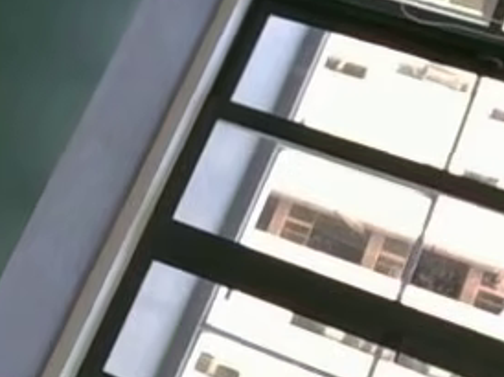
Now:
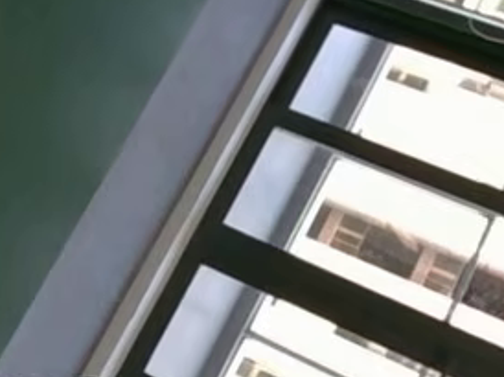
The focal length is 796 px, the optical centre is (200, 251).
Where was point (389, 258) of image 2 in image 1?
[338, 244]
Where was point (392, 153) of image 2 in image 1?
[335, 140]
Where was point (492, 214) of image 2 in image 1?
[435, 194]
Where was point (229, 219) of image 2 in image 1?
[178, 214]
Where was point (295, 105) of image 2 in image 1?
[236, 97]
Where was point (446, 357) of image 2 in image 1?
[399, 338]
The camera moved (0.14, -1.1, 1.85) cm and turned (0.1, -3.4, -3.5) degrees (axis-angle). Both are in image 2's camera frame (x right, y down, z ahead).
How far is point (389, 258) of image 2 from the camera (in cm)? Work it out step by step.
Match in image 1: (338, 244)
Lens distortion: small
Corrected for the turn = (338, 244) rotated by (-0.1, 3.4, 3.5) degrees = (387, 255)
Parallax in y = 255 - 258 = -3 px, too small to triangulate
Depth: about 274.4 cm
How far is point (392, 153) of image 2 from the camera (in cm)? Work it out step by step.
Match in image 1: (335, 140)
Lens distortion: small
Corrected for the turn = (335, 140) rotated by (-0.1, 3.4, 3.5) degrees = (391, 150)
Parallax in y = 150 - 153 = -3 px, too small to triangulate
Depth: about 287.4 cm
